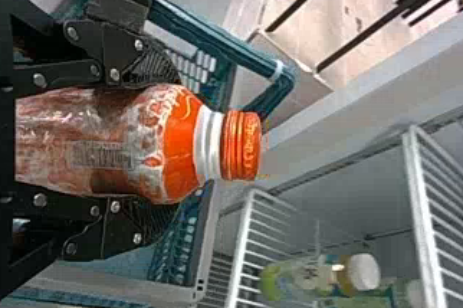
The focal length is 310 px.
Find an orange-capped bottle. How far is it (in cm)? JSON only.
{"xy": [174, 140], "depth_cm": 13.5}
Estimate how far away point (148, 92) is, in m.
0.142
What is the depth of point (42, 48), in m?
0.115
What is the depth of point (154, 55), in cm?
15.8
